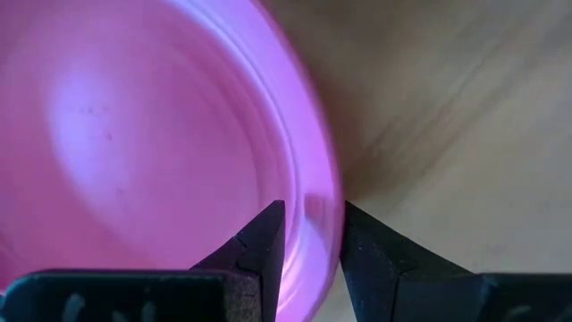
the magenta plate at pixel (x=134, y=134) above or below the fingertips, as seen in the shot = Above
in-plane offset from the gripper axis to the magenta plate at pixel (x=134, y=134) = Left 73 mm, up 26 mm
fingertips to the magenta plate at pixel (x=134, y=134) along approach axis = 17 mm
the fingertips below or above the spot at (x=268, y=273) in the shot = Above
